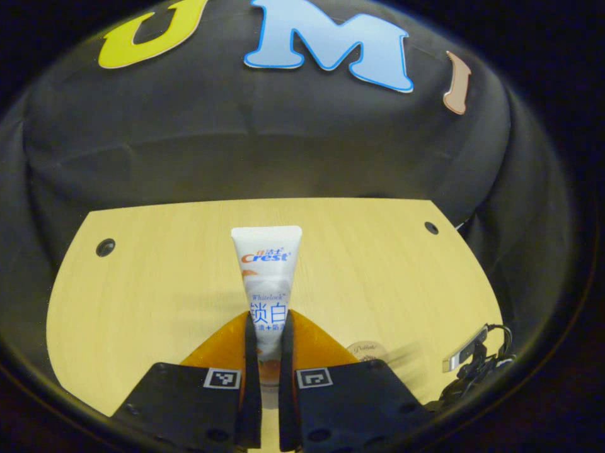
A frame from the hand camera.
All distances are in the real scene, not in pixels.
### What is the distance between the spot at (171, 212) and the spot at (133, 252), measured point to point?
Around 172 mm

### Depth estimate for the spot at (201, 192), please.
Around 500 mm

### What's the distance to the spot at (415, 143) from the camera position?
Around 517 mm

